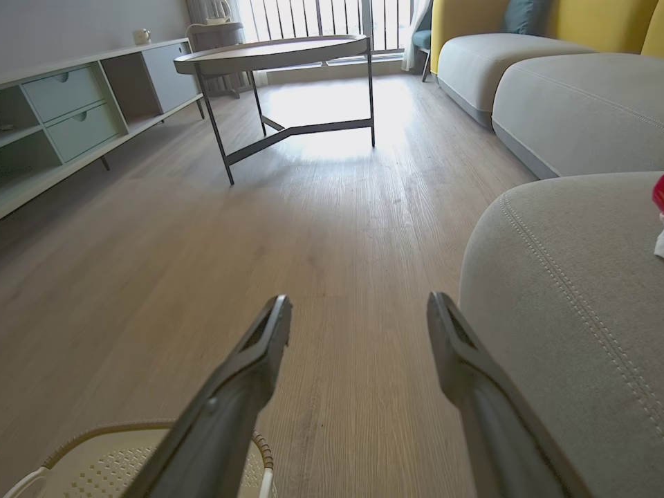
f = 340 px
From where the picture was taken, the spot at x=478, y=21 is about 2.1 metres away.
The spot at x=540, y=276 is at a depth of 0.3 metres.
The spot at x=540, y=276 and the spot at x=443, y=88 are 2.2 metres apart.
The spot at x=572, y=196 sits 0.4 metres from the camera.
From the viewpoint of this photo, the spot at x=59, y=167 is 1.4 metres away.
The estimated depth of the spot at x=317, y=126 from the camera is 1.6 metres.
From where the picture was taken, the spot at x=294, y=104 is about 2.5 metres away.
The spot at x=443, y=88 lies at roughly 2.2 metres from the camera.
